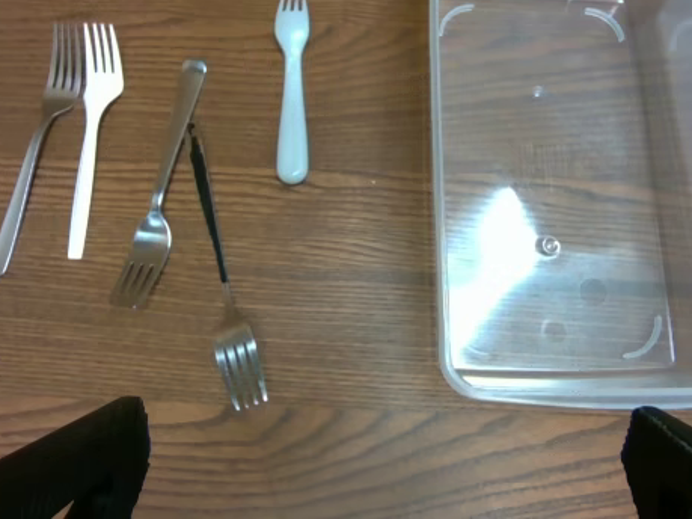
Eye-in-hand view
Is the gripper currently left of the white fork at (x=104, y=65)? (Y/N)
N

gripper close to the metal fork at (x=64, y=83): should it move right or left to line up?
left

